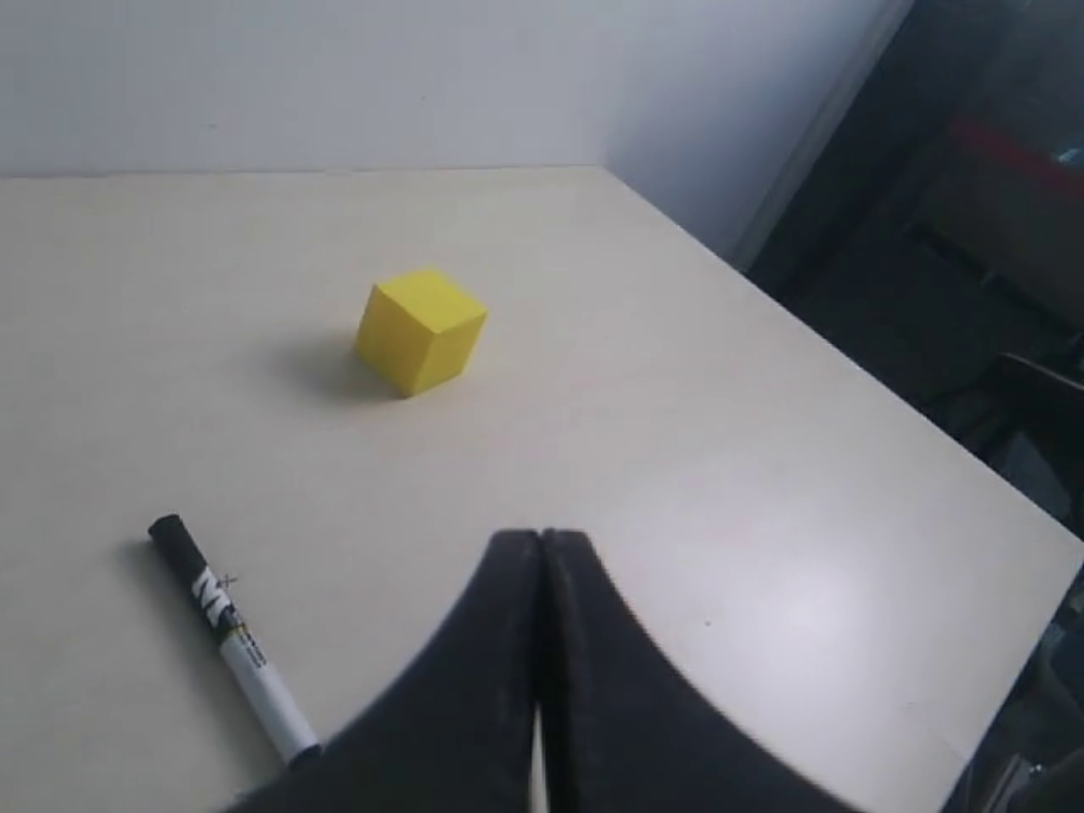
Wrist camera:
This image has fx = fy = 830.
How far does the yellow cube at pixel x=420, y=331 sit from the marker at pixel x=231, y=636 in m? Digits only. 0.225
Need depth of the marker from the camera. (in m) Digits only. 0.382
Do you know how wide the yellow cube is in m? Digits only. 0.087
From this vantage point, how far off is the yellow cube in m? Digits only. 0.542
